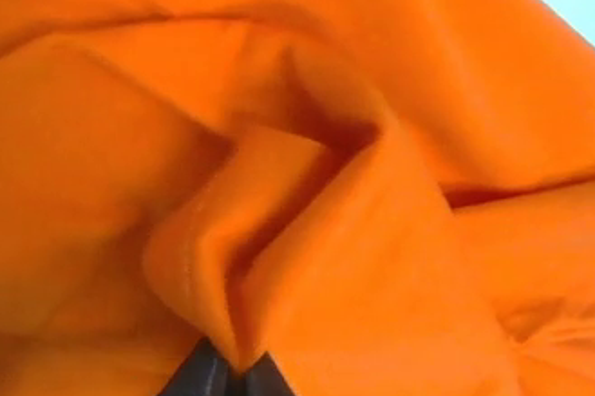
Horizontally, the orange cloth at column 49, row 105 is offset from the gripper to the left.
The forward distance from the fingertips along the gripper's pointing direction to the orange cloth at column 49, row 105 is 2.6 cm.
